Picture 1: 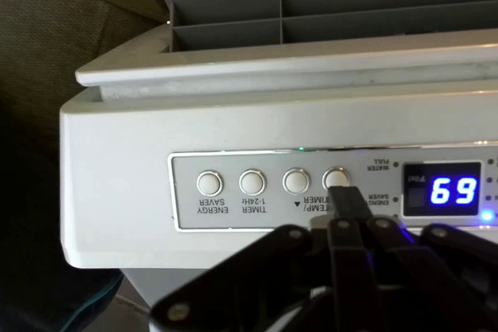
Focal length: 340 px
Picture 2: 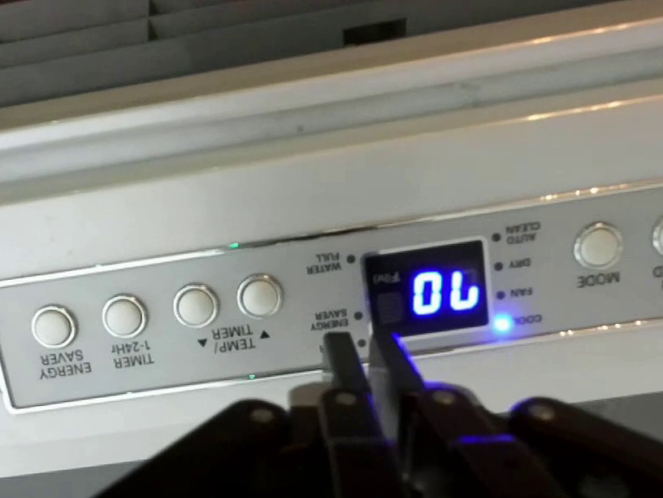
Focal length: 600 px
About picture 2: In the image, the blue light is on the right.
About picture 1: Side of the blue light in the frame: right.
